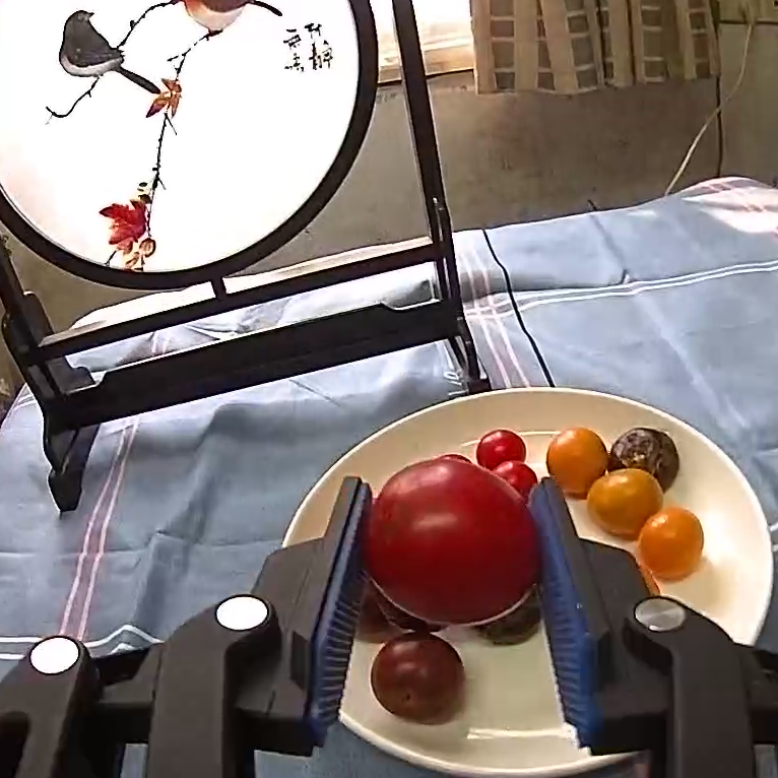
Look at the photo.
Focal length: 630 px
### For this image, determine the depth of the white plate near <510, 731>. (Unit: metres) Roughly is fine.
roughly 0.24 metres

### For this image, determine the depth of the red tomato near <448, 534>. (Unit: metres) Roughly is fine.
roughly 0.10 metres

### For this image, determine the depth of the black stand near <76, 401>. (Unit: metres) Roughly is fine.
roughly 0.46 metres

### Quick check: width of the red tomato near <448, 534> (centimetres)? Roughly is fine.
roughly 3 centimetres

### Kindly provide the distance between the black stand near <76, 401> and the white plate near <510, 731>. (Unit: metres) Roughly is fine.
roughly 0.42 metres

